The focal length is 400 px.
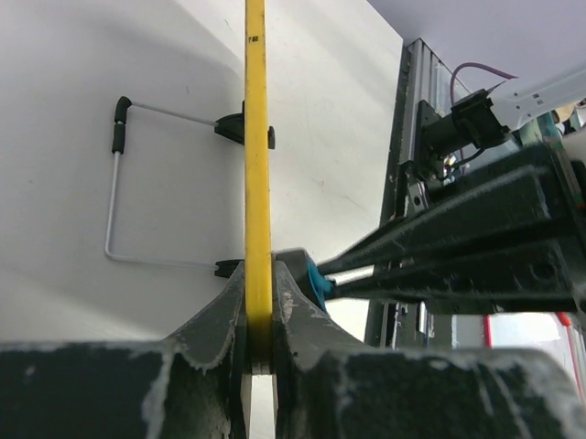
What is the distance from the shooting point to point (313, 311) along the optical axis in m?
0.097

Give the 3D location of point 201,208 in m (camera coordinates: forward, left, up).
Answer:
(0.377, 0.089, 0.011)

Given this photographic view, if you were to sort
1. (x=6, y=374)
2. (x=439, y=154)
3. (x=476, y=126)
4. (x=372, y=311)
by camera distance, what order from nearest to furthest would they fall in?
(x=6, y=374)
(x=372, y=311)
(x=476, y=126)
(x=439, y=154)

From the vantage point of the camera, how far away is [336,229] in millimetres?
494

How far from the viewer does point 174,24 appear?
17.17 inches

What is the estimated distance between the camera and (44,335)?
0.852 feet

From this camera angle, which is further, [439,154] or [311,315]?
[439,154]

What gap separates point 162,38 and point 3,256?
27.8 cm

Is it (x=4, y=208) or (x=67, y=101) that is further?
(x=67, y=101)

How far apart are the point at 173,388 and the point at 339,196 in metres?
0.494

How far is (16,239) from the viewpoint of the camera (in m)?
0.268

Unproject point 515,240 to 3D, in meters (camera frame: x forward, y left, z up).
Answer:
(0.169, -0.092, -0.009)

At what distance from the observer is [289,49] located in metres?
0.559

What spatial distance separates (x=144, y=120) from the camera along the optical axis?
1.211ft

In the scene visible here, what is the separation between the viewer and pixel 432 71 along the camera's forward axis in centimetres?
86.5

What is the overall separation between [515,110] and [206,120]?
416mm

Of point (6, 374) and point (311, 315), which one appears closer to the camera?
point (6, 374)

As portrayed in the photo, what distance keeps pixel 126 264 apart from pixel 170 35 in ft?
0.873

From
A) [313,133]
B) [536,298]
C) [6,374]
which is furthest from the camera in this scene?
[313,133]

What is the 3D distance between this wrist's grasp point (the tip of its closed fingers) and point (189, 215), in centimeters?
23.4

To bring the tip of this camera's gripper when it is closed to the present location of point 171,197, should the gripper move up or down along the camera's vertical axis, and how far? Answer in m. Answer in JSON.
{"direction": "up", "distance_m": 0.040}

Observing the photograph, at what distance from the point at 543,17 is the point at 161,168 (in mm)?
840

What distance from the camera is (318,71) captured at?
586 millimetres

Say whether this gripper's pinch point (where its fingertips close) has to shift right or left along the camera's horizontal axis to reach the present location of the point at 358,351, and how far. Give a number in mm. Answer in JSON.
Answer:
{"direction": "right", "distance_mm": 18}

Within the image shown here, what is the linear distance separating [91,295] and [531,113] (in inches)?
22.16

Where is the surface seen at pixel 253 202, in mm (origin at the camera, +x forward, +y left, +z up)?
(107, 11, 5)

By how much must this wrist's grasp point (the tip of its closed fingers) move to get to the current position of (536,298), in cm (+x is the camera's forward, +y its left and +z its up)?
(2.3, -11.3, -1.4)
